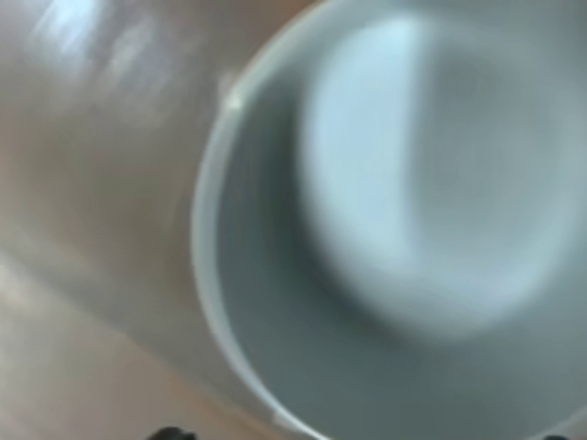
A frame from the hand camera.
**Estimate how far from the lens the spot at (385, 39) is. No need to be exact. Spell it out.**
two hundred seven millimetres

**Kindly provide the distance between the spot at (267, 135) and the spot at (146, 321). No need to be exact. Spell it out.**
seventy-one millimetres

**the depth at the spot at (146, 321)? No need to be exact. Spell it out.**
two hundred twenty-six millimetres

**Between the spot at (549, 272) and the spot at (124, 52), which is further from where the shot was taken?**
the spot at (549, 272)

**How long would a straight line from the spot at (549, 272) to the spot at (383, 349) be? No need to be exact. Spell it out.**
sixty-four millimetres

